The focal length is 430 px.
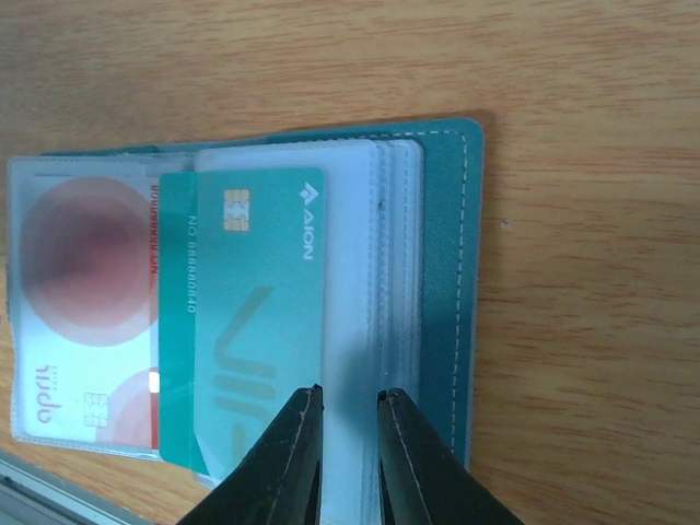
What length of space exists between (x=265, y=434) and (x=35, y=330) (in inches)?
4.45

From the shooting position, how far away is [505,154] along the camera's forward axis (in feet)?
0.330

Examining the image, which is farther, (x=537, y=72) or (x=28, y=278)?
(x=28, y=278)

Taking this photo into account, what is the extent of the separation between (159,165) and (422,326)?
3.55 inches

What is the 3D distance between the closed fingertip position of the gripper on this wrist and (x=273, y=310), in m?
0.032

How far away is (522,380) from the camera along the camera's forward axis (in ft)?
0.332

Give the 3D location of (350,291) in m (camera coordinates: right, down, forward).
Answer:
(0.001, 0.008, 0.101)

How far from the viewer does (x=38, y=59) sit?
0.532ft

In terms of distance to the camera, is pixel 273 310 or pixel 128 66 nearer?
pixel 273 310

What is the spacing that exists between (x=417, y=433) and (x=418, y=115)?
0.247 ft

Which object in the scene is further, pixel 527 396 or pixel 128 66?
pixel 128 66

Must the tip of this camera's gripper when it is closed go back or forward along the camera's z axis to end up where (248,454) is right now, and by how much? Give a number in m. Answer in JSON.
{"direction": "back", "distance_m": 0.031}

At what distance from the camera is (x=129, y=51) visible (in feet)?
0.474

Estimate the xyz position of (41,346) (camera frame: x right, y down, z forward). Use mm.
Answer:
(-101, 29, 140)

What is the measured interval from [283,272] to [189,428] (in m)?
0.056

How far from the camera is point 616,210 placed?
93 millimetres

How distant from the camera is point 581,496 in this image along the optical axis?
97 mm

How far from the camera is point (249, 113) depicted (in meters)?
0.127

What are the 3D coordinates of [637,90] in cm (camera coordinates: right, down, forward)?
(6.2, -3.6, 9.0)

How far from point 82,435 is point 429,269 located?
0.125 meters

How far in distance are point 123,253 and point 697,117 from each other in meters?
0.150

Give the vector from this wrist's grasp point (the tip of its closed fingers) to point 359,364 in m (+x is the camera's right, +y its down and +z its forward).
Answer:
(0.002, -0.009, 0.006)

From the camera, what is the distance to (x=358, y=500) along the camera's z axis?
0.103 meters

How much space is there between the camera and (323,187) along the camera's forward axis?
0.337ft

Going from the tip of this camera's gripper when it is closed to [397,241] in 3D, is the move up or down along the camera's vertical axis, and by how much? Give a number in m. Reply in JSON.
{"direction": "up", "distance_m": 0.038}
